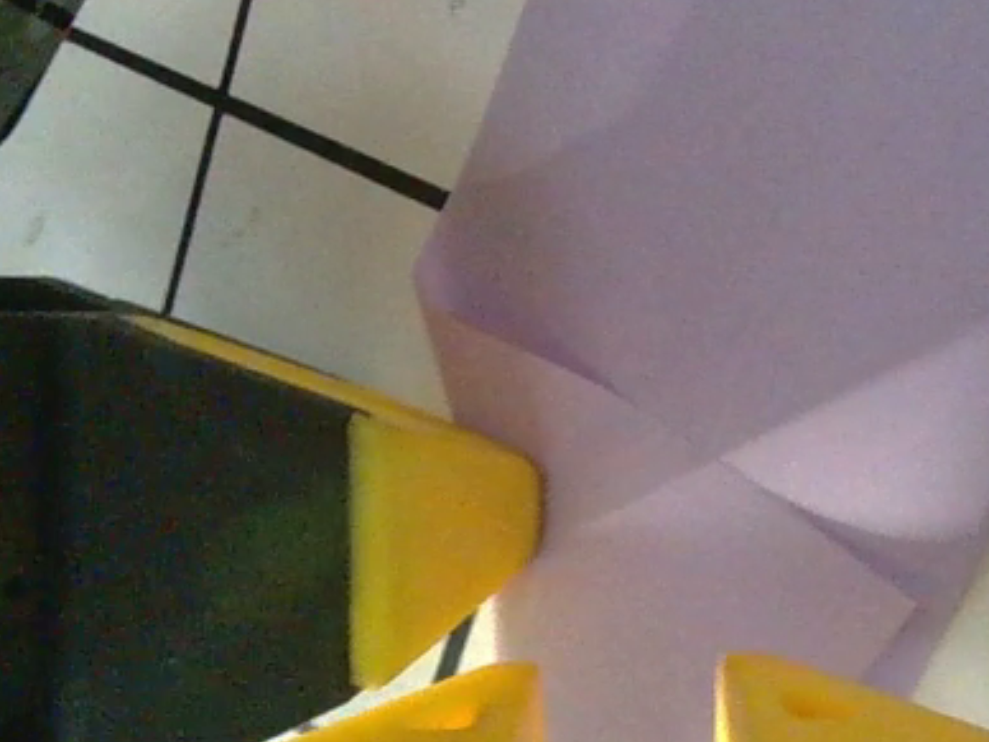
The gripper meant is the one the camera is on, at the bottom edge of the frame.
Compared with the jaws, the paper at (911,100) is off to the right.
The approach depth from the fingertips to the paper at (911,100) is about 56 millimeters.
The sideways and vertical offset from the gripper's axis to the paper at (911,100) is 36 millimeters to the right and 43 millimeters up.
